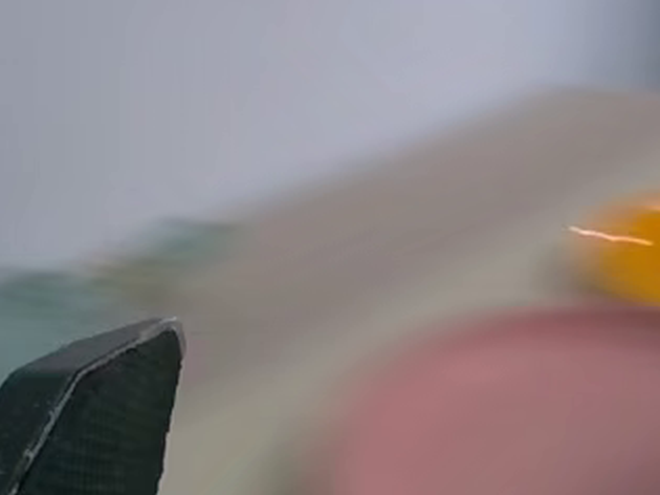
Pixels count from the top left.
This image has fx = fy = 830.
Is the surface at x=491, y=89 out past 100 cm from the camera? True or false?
false
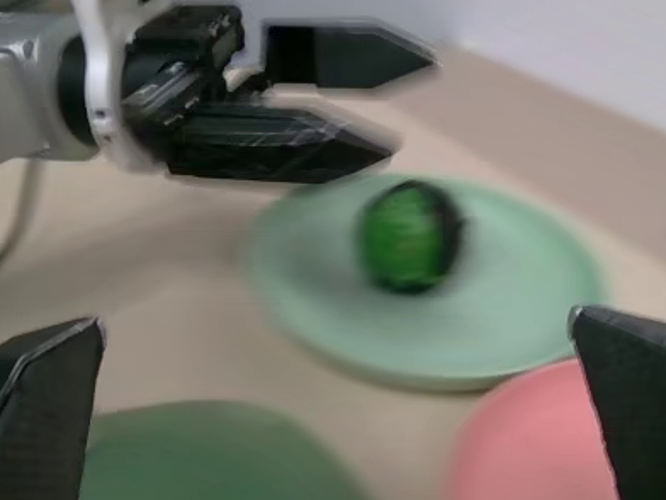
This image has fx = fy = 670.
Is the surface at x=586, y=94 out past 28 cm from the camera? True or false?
true
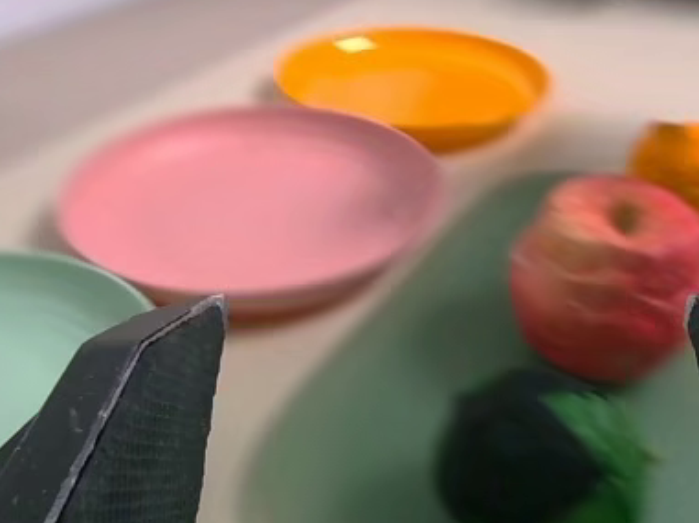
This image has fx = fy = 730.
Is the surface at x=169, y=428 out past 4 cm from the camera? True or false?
true
